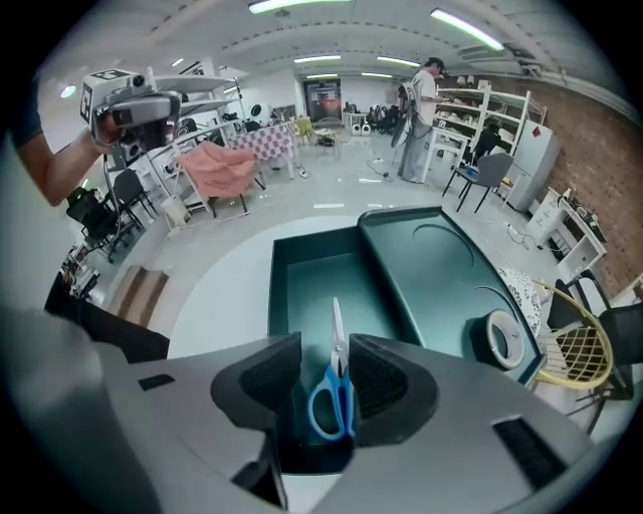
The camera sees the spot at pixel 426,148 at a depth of 152.1 centimetres.
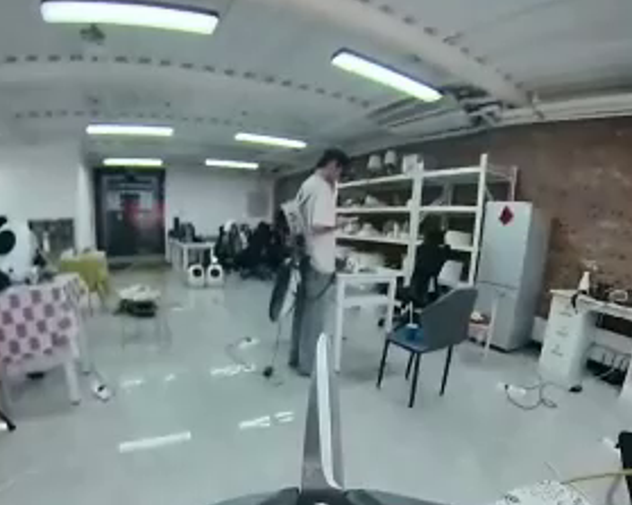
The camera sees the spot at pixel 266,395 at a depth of 226.8 centimetres.
